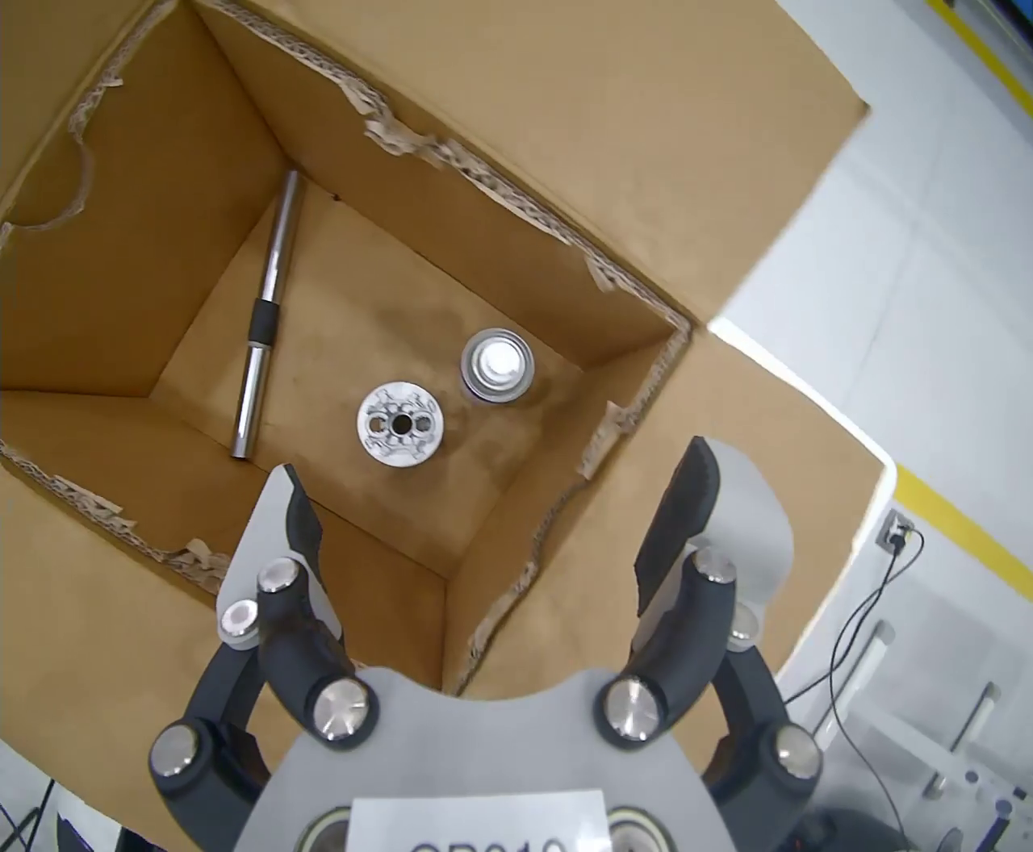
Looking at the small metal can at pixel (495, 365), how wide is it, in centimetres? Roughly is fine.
approximately 5 centimetres
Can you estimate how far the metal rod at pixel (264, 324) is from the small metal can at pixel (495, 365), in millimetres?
approximately 183 millimetres
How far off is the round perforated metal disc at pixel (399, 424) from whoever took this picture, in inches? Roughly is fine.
approximately 11 inches
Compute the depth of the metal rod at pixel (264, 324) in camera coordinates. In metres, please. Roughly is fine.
approximately 0.30 metres
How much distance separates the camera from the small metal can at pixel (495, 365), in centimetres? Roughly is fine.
approximately 28 centimetres
